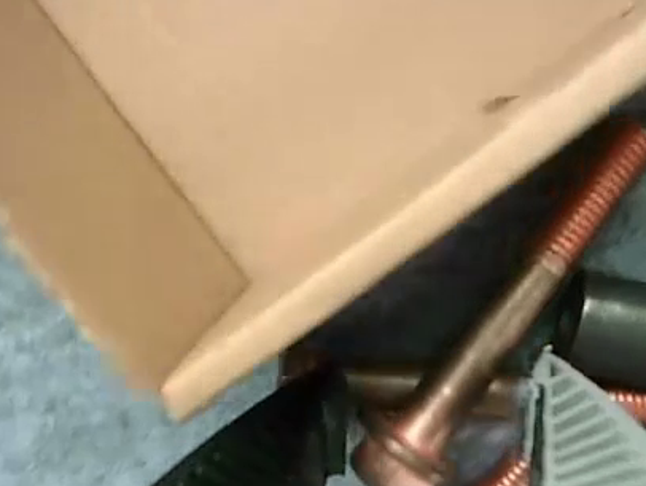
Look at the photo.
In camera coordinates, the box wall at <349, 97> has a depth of 12.7 centimeters.
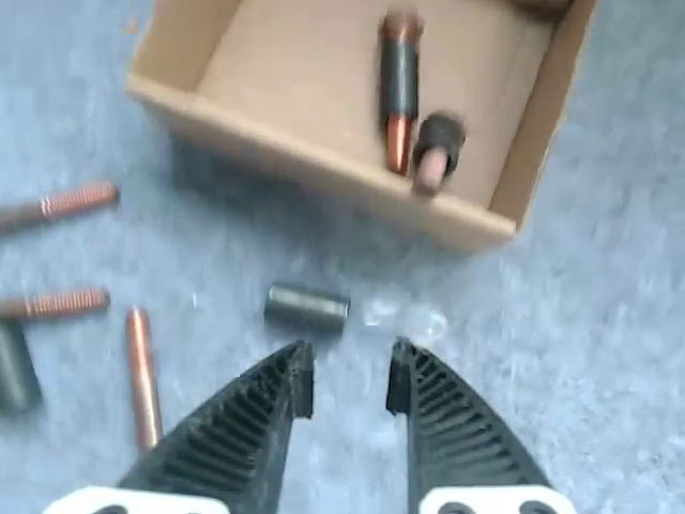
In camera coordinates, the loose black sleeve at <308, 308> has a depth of 19.9 centimeters.
